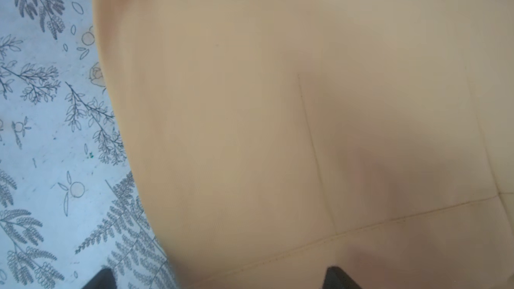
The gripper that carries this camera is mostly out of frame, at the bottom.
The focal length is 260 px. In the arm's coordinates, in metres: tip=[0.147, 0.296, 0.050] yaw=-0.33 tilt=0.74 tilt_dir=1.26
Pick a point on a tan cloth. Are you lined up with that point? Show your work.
Tan cloth: at (348, 67)
Going straight down, the gripper lands at: (222, 265)
Offset right in the picture ≈ 0.071 m
Offset up in the picture ≈ 0.098 m
Picture right, in the arm's axes = (cos(yaw), sin(yaw)) = (cos(-0.33), sin(-0.33)) = (0.946, -0.324)
Picture up, in the arm's axes = (-sin(yaw), cos(yaw)) = (0.324, 0.946)
Move = offset right · picture right + offset up · picture up = 0.071 · (0.946, -0.324) + 0.098 · (0.324, 0.946) = (0.099, 0.070) m
Goal = tip + move = (0.147, 0.296) + (0.099, 0.070) = (0.246, 0.366) m
Length of the move = √(0.099² + 0.070²) = 0.121 m
Lined up (within 0.02 m)? 0.121 ≥ 0.02, so no
